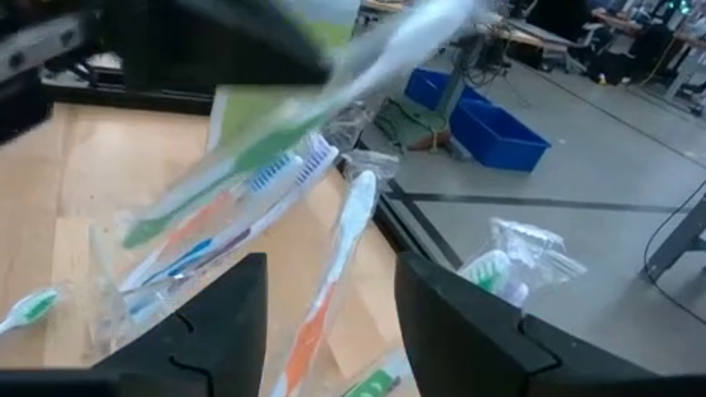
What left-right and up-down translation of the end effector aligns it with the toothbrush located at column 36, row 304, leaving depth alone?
Move 167mm left and 120mm down to align with the toothbrush located at column 36, row 304.
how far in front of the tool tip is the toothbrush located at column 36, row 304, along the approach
About 163mm.
